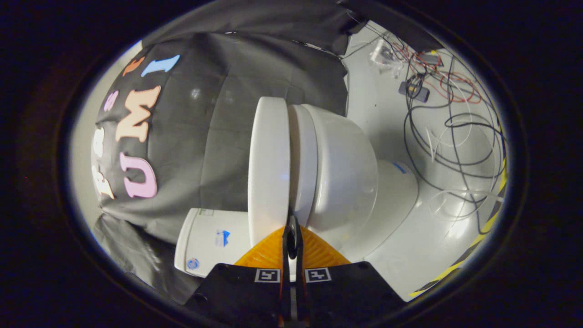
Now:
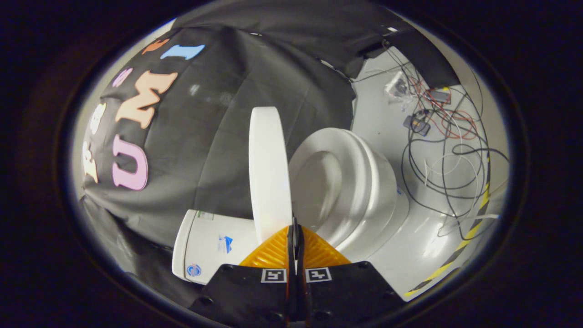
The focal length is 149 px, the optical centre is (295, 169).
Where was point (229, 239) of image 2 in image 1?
[227, 233]
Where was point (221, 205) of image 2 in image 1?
[226, 200]
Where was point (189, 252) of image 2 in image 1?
[189, 247]
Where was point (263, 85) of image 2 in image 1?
[244, 78]
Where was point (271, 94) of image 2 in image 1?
[255, 85]
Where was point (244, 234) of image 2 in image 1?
[242, 227]
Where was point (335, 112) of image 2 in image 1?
[326, 90]
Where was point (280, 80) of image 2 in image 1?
[261, 70]
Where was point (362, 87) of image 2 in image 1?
[352, 61]
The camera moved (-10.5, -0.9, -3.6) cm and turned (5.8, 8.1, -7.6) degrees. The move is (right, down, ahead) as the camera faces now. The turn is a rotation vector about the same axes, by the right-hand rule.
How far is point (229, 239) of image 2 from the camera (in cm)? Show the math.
In image 1: (227, 233)
Lens distortion: too large to triangulate
Depth ~ 38.0 cm
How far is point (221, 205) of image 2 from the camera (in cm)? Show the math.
In image 1: (226, 200)
Lens distortion: too large to triangulate
Depth ~ 65.4 cm
